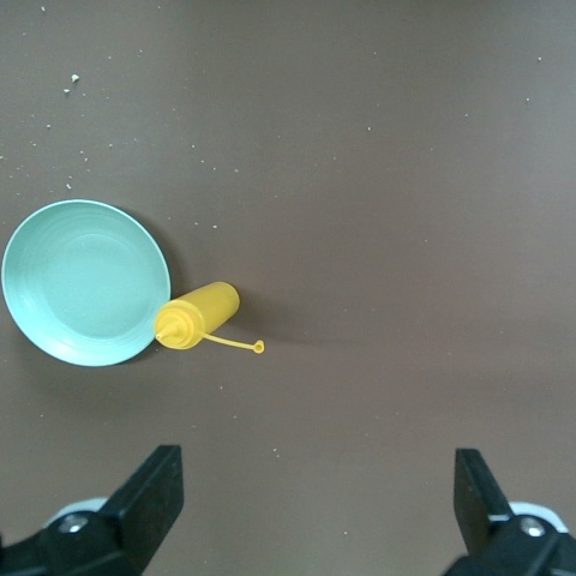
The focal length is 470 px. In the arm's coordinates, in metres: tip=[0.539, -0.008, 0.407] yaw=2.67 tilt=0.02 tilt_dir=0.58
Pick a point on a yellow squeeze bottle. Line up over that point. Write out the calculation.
Yellow squeeze bottle: pixel (186, 321)
Where the gripper would land: (344, 295)
Offset right in the image ≈ -0.140 m
Offset up in the image ≈ -0.001 m
Image right, in the arm's axes = (cos(yaw), sin(yaw)) = (cos(2.67), sin(2.67)) = (-0.891, 0.454)
Image up, in the arm's axes = (-sin(yaw), cos(yaw)) = (-0.454, -0.891)
Move = offset right × image right + offset up × image up = -0.140 × (-0.891, 0.454) + (-0.001) × (-0.454, -0.891) = (0.125, -0.063) m
Goal = tip + move = (0.539, -0.008) + (0.125, -0.063) = (0.664, -0.071) m
Length of the move = √(0.125² + (-0.063)²) = 0.140 m
Lined up before the move (within 0.02 m)? 0.140 ≥ 0.02, so no
